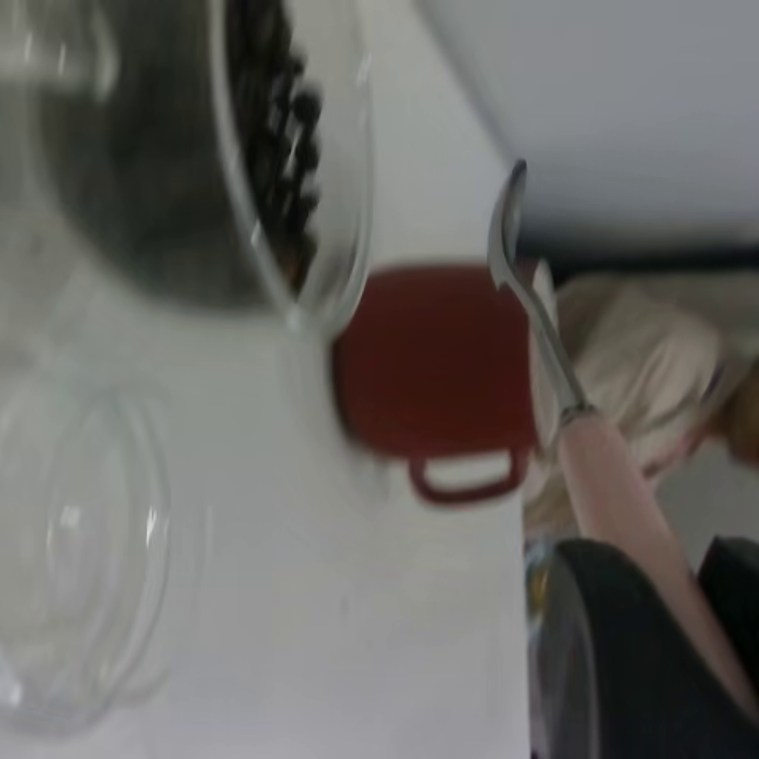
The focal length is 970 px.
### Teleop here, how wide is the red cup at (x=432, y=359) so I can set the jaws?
Approx. 8.3 cm.

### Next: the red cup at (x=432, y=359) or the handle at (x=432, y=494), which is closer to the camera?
The red cup.

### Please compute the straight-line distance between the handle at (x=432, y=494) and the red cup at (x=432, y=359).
Approx. 9.8 cm.

